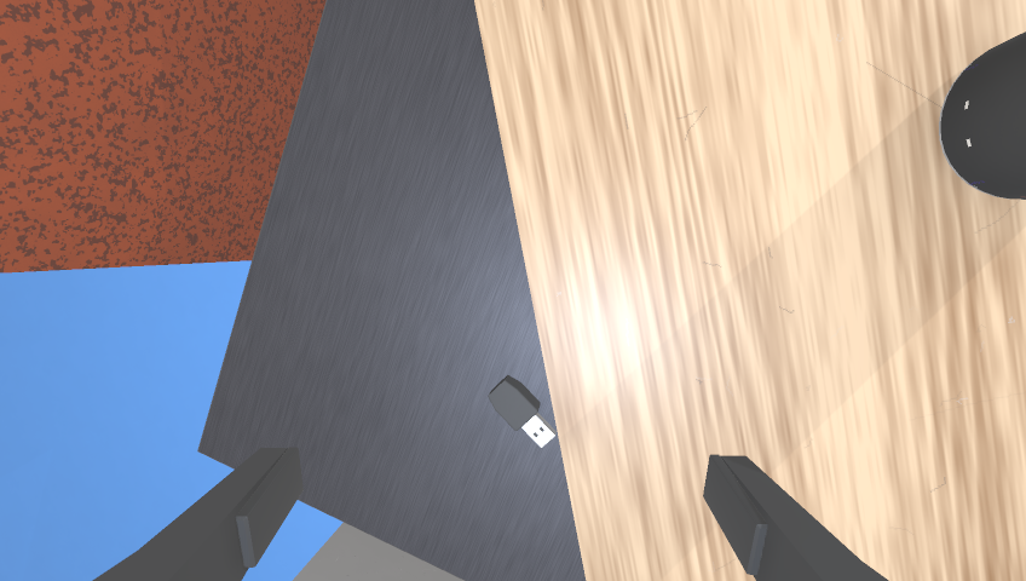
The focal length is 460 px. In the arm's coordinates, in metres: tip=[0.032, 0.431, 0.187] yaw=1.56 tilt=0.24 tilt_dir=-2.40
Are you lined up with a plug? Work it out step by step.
Plug: pixel (520, 409)
Spot straight below the gripper: (541, 369)
Error right in the image ~ -0.007 m
Error up in the image ~ -0.013 m
Image right, in the arm's axes = (cos(yaw), sin(yaw)) = (cos(1.56), sin(1.56)) = (0.011, 1.000)
Image up, in the arm's axes = (-sin(yaw), cos(yaw)) = (-1.000, 0.011)
Move = error right * image right + error up * image up = -0.007 * (0.011, 1.000) + (-0.013) * (-1.000, 0.011) = (0.013, -0.007) m
Goal = tip + move = (0.032, 0.431) + (0.013, -0.007) = (0.045, 0.424) m
Distance to move = sqrt(0.013**2 + (-0.007)**2) = 0.015 m
Lined up (within 0.02 m)? 0.015 < 0.02, so yes
